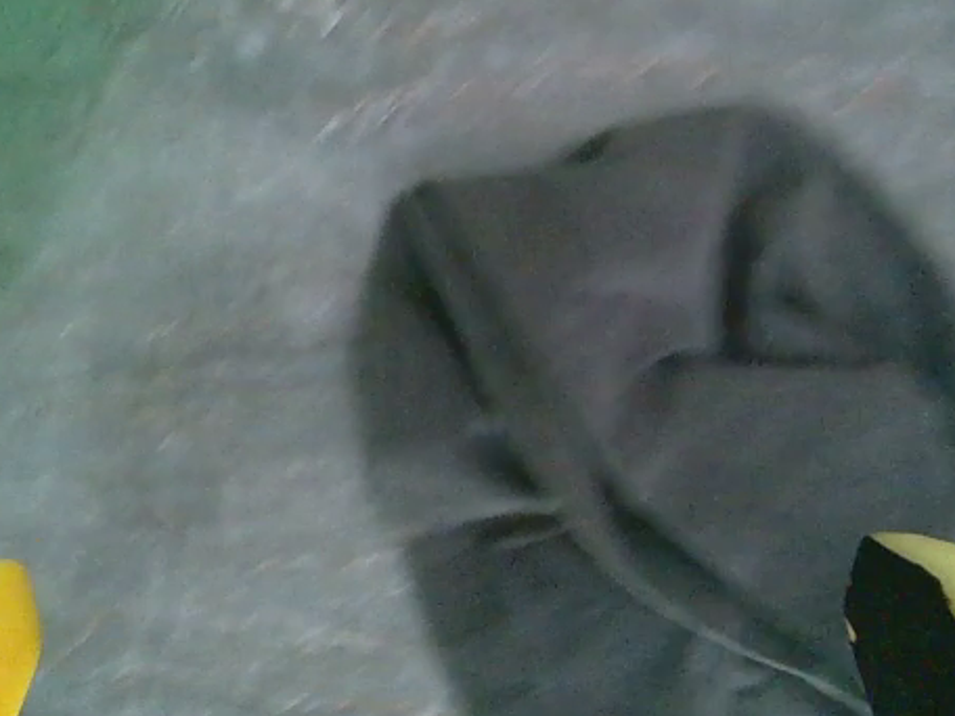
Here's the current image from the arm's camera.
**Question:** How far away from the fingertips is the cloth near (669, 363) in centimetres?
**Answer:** 18.9

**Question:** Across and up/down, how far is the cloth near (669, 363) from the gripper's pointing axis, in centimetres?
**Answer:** 7.4 to the right / 6.9 down

